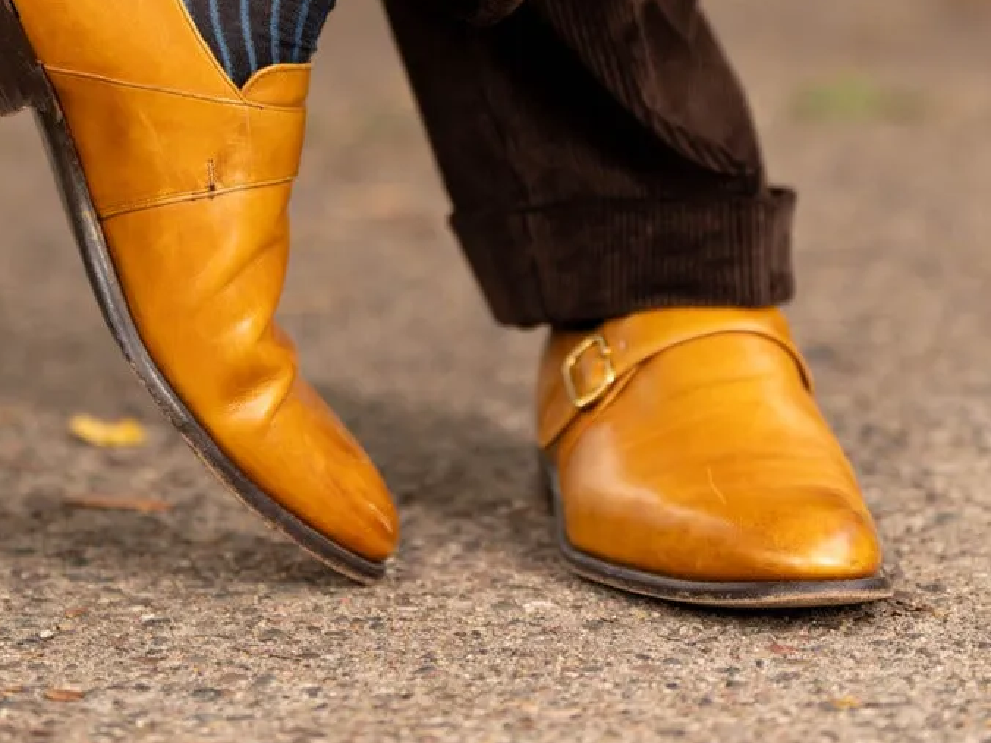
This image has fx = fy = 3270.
From where the picture was taken, the shoe strap at (635, 350) is about 1144 millimetres away.
Measured from the camera, the trouser cuff at (629, 257) is 1150 millimetres away.
Measured from the camera, the tan leather shoe at (145, 153) is 1053 millimetres away.
